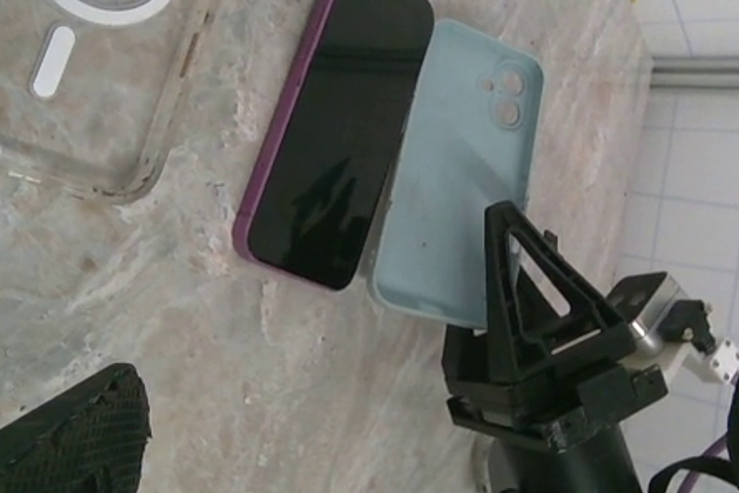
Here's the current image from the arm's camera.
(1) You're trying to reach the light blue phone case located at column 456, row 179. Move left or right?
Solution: right
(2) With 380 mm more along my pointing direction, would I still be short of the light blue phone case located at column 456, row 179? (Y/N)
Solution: N
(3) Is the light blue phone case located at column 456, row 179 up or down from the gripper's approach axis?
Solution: down
